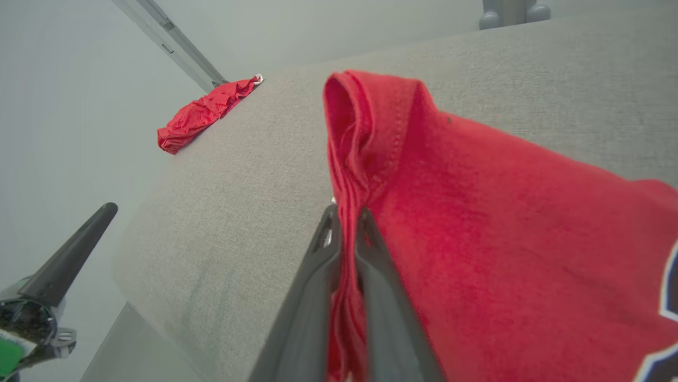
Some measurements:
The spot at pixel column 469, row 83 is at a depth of 28 cm.
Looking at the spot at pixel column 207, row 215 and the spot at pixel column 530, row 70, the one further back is the spot at pixel column 207, row 215.
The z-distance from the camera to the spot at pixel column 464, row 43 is 33 cm.
